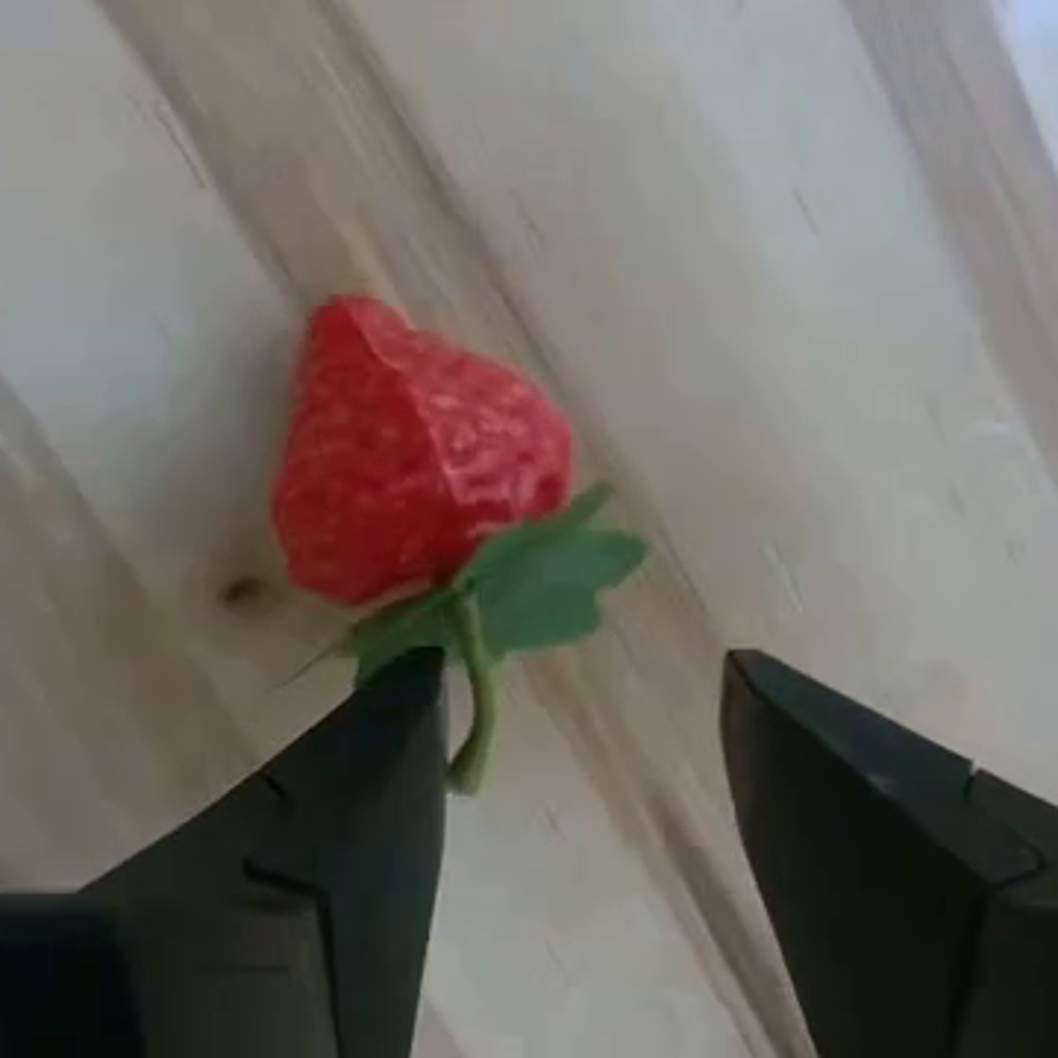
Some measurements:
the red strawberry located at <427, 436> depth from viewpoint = 10.1 cm
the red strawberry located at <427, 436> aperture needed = 3.2 cm
